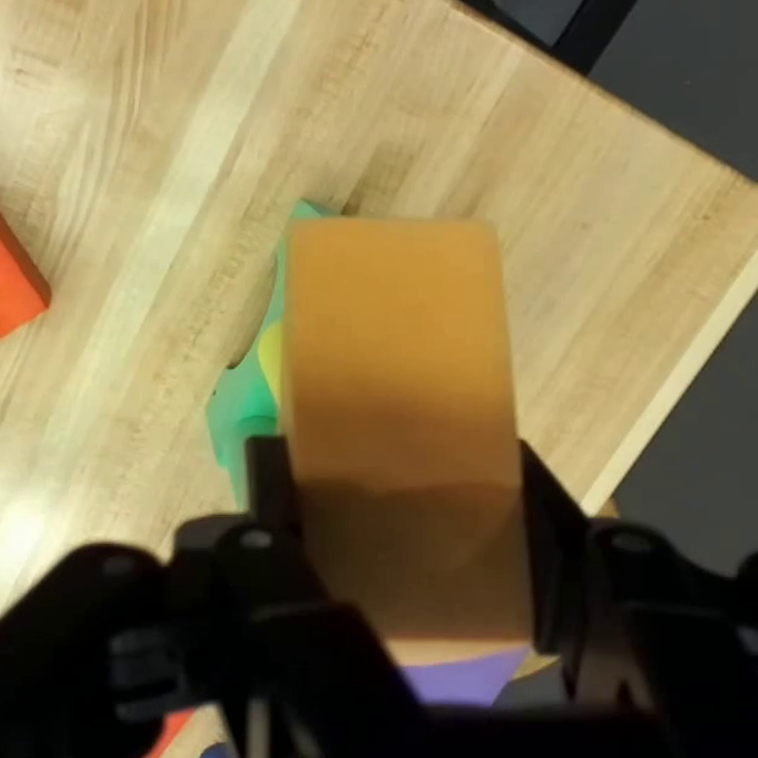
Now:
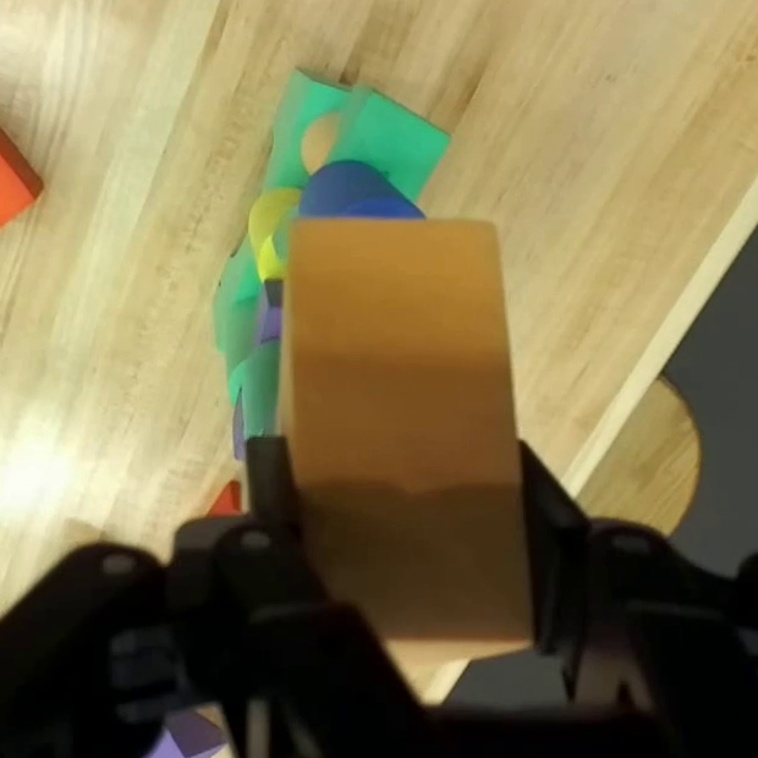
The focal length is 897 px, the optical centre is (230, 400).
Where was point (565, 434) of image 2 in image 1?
hidden
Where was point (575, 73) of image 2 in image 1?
[553, 220]
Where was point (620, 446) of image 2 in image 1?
hidden
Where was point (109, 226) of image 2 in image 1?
[111, 333]
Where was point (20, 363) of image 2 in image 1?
[9, 459]
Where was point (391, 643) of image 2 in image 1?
on the gripper
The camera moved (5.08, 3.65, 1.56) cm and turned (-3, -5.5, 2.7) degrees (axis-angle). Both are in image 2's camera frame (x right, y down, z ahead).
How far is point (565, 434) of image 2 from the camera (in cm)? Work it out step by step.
Same point in image 1: hidden, so can't triangulate
Depth: about 63.4 cm
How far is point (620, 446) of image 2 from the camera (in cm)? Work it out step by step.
Same point in image 1: hidden, so can't triangulate
Depth: about 105.6 cm
